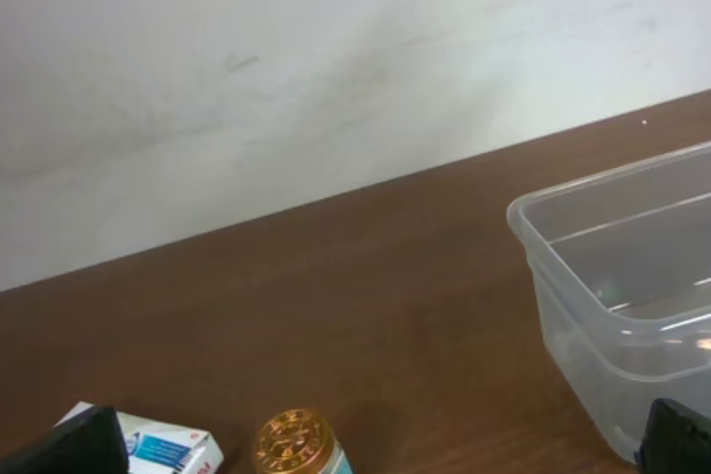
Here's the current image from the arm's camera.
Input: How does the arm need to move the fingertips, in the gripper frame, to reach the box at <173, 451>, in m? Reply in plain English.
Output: It needs 0.122 metres left, 0.167 metres down and 0.147 metres forward.
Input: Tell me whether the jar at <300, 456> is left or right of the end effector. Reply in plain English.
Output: The answer is left.
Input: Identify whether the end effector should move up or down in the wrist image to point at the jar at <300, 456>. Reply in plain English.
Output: Down in the wrist-cam view.
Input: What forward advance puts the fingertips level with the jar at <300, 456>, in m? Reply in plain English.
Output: It's 0.111 metres.
